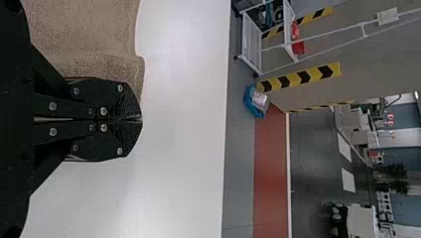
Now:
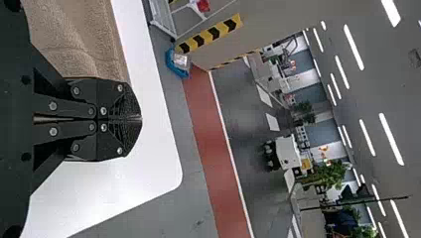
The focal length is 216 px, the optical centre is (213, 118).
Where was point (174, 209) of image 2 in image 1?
out of view
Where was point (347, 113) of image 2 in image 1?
out of view
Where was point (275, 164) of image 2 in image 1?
[342, 234]
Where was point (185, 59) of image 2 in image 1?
[264, 99]
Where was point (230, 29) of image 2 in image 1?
[324, 76]
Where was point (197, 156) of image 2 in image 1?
[250, 206]
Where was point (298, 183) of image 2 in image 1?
out of view
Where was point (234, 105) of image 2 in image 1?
[306, 154]
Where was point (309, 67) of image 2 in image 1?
[412, 126]
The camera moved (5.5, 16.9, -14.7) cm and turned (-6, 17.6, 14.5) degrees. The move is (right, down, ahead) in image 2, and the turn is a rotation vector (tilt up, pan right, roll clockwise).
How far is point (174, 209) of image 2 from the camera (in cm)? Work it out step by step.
Match in image 1: out of view, so can't triangulate
Depth ≈ 160.0 cm
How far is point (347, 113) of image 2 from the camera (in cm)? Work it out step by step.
Match in image 1: out of view, so can't triangulate
Depth ≈ 881.7 cm
